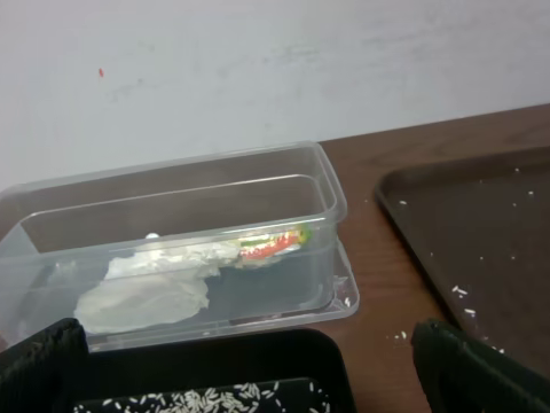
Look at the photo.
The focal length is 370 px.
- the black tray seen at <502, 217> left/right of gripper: Right
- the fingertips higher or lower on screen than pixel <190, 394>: Higher
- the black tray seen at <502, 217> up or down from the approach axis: Down
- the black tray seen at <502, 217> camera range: 371 millimetres
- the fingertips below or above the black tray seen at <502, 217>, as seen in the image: Below
